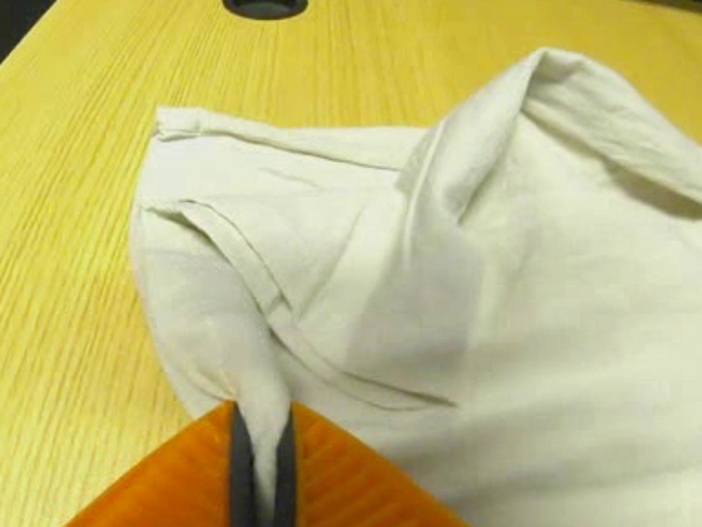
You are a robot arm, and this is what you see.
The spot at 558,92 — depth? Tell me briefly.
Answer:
Roughly 21.8 cm.
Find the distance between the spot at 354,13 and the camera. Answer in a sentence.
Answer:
That's 33.4 cm.
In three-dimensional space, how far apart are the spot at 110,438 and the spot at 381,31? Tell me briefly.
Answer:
Around 28.9 cm, point to point.
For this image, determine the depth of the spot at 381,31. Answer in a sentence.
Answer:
Its depth is about 32.3 cm.
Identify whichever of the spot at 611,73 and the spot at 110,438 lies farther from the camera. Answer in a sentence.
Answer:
The spot at 611,73 is the farther one.
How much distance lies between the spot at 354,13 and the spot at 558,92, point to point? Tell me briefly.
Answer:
Around 17.4 cm, point to point.
